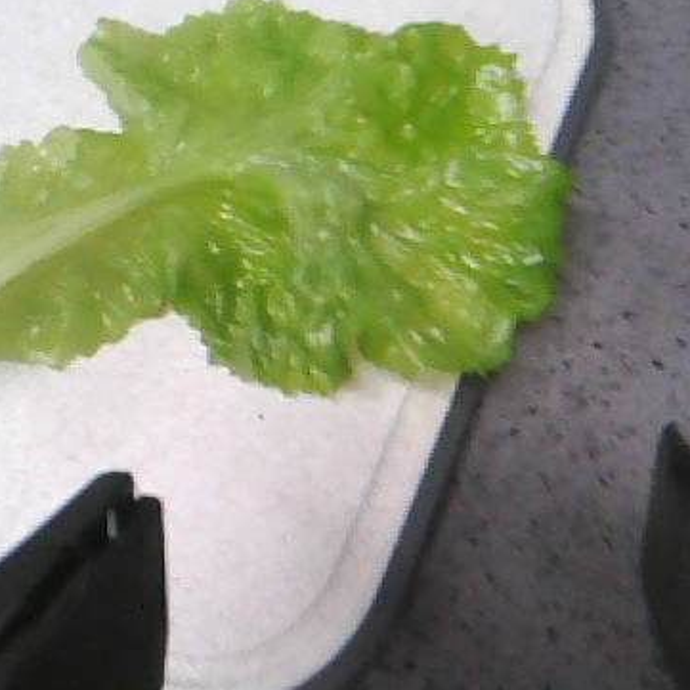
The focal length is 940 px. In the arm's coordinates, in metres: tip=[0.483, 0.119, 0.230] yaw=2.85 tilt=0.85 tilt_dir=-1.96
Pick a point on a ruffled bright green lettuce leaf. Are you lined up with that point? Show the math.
Ruffled bright green lettuce leaf: pixel (255, 234)
Going straight down, the gripper lands at: (357, 639)
Offset right in the picture ≈ -0.026 m
Offset up in the picture ≈ 0.087 m
Picture right, in the arm's axes = (cos(yaw), sin(yaw)) = (cos(2.85), sin(2.85)) = (-0.958, 0.287)
Picture up, in the arm's axes = (-sin(yaw), cos(yaw)) = (-0.287, -0.958)
Move = offset right · picture right + offset up · picture up = -0.026 · (-0.958, 0.287) + 0.087 · (-0.287, -0.958) = (0.000, -0.091) m
New position = tip + move = (0.483, 0.119) + (0.000, -0.091) = (0.483, 0.028) m
Length of the move = √(0.000² + (-0.091)²) = 0.091 m
Lined up (within 0.02 m)? 0.091 ≥ 0.02, so no
